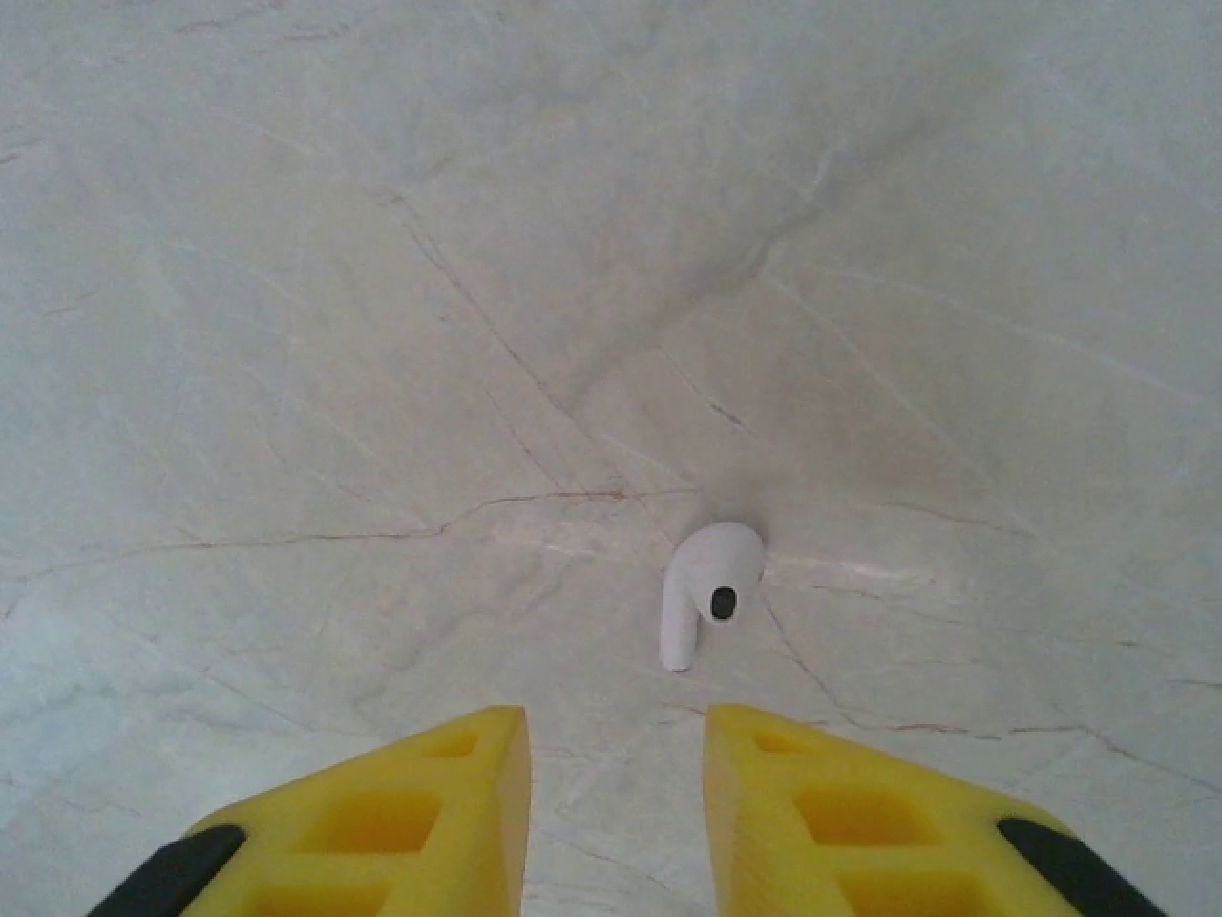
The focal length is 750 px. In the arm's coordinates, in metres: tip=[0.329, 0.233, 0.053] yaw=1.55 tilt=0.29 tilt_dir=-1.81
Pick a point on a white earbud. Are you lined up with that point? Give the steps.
White earbud: at (715, 572)
Where the gripper would land: (675, 582)
Gap right in the picture ≈ 0.008 m
Gap up in the picture ≈ 0.007 m
Picture right, in the arm's axes = (cos(yaw), sin(yaw)) = (cos(1.55), sin(1.55)) = (0.021, 1.000)
Picture up, in the arm's axes = (-sin(yaw), cos(yaw)) = (-1.000, 0.021)
Move = gap right × picture right + gap up × picture up = 0.008 × (0.021, 1.000) + 0.007 × (-1.000, 0.021) = (-0.007, 0.008) m
Goal = tip + move = (0.329, 0.233) + (-0.007, 0.008) = (0.322, 0.241) m
Distance to move = √((-0.007)² + 0.008²) = 0.011 m
Lined up (within 0.02 m)? 0.011 < 0.02, so yes
